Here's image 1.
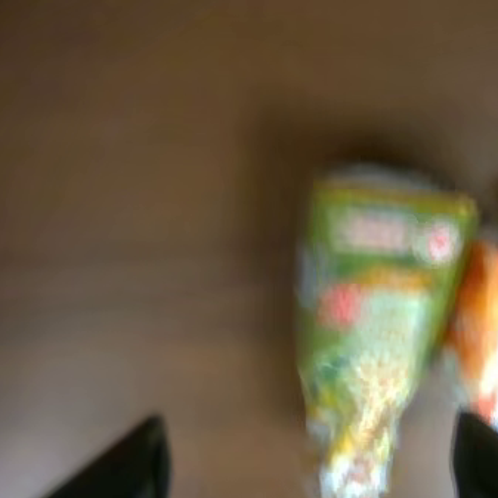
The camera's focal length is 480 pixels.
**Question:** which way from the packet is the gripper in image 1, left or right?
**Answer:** left

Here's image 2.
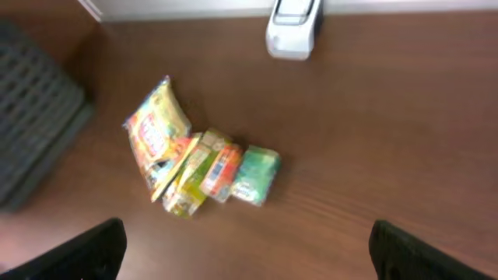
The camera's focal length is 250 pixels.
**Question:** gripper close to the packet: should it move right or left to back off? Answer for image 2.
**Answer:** right

